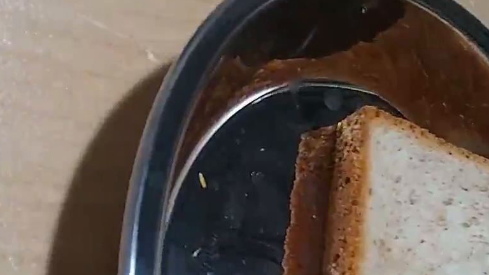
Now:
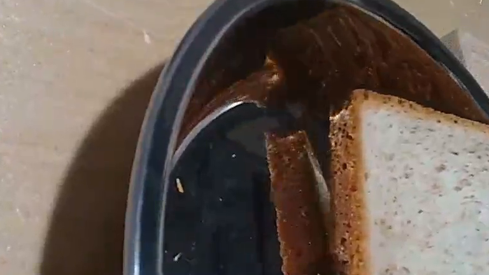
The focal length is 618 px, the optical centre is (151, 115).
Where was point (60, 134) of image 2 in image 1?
[57, 169]
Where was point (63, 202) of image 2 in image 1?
[60, 245]
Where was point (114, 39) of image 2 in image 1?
[116, 60]
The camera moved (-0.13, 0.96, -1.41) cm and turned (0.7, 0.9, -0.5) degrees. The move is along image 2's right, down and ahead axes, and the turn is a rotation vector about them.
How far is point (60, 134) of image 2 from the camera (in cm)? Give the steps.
Same point in image 1: (57, 169)
Lens distortion: small
Corrected for the turn = (57, 169) rotated by (-0.7, -0.9, 0.5) degrees = (46, 176)
Shift in y = 176 − 134 = 42 px
Pixels from centre = 176 − 115 = 61 px
Depth = (focal length × move down − pixels from centre × move ahead) / shift = (618 × 0.96 − 61 × (-1.41)) / 42 = (593.28 − (-86.01)) / 42 = 679.29 / 42 = 16.2 cm
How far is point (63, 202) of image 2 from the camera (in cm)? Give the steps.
Same point in image 1: (60, 245)
Lens distortion: small
Corrected for the turn = (60, 245) rotated by (-0.7, -0.9, 0.5) degrees = (49, 252)
Shift in y = 252 − 202 = 50 px
Pixels from centre = 252 − 115 = 137 px
Depth = (focal length × move down − pixels from centre × move ahead) / shift = (618 × 0.96 − 137 × (-1.41)) / 50 = (593.28 − (-193.17)) / 50 = 786.45 / 50 = 15.7 cm
